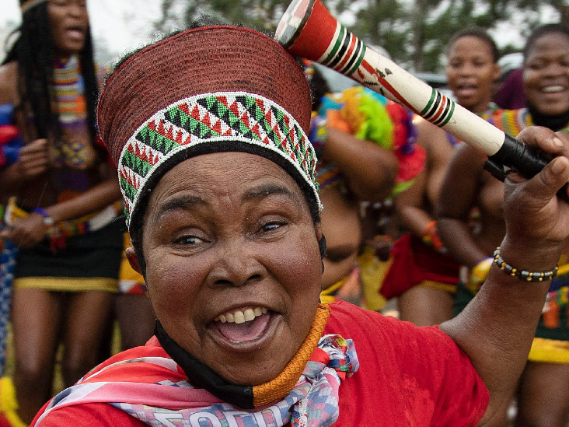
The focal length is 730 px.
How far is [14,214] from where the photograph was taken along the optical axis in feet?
12.2

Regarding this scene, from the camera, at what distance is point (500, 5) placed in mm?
16828

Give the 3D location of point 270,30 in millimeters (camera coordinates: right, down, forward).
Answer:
(-35, -440, 1758)

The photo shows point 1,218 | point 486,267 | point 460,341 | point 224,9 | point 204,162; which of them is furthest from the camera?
point 224,9

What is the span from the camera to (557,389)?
341 centimetres

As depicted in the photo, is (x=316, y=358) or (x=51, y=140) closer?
(x=316, y=358)

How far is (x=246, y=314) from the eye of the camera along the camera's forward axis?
57.3 inches

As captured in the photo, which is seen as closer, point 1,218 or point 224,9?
point 1,218

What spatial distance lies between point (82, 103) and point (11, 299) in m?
1.08

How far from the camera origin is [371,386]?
5.57ft

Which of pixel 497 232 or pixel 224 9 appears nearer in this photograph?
pixel 497 232

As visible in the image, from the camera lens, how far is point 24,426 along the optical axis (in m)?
3.41

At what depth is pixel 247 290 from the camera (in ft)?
4.72

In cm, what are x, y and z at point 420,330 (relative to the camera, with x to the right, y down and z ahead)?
(35, 30, 191)

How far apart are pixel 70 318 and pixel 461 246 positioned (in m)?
2.02

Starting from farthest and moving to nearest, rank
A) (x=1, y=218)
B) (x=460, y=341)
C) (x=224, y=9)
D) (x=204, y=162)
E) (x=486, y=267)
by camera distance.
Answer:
(x=224, y=9), (x=1, y=218), (x=486, y=267), (x=460, y=341), (x=204, y=162)

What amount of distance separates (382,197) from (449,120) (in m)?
1.96

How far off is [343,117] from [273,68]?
2.02 m

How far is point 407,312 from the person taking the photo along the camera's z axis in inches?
158

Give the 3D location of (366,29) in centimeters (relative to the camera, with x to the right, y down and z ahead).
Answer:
(179, -403, 1606)

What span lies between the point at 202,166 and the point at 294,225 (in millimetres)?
240

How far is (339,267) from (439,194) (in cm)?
74

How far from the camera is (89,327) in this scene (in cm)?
372
